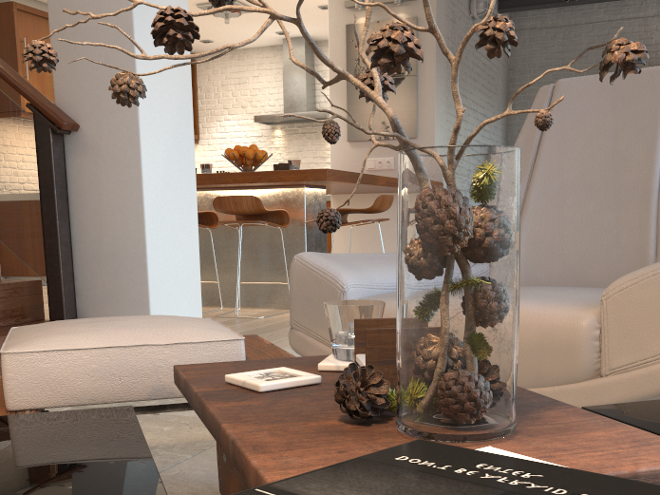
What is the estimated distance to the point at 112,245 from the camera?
12.4 ft

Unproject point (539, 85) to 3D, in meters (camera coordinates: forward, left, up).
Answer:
(10.42, -2.53, 1.93)

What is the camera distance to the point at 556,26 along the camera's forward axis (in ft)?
33.9

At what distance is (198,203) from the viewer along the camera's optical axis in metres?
6.03

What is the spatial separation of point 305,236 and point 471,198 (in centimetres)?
497

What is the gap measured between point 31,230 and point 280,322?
1.65 meters

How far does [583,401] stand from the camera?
1591 millimetres

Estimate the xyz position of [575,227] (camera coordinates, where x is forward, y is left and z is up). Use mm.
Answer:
(2311, -674, 52)

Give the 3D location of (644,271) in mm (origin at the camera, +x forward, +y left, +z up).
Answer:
(1535, -579, -45)

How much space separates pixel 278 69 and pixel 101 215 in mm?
7559

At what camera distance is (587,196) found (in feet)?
7.61

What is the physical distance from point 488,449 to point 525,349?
1.14 metres

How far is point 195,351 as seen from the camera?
1.42 meters

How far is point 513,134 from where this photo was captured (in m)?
10.5

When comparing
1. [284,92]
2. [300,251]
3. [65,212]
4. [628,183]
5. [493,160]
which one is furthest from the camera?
[284,92]

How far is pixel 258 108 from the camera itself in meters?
11.2

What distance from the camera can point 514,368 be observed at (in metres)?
0.79

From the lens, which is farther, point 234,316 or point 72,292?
point 234,316

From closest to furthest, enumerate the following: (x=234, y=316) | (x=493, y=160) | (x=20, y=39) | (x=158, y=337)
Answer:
(x=493, y=160), (x=158, y=337), (x=234, y=316), (x=20, y=39)

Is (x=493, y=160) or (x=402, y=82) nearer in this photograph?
(x=493, y=160)

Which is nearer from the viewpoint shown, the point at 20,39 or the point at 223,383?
the point at 223,383

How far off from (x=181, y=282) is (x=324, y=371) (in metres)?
2.89

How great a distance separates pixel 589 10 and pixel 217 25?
170 inches
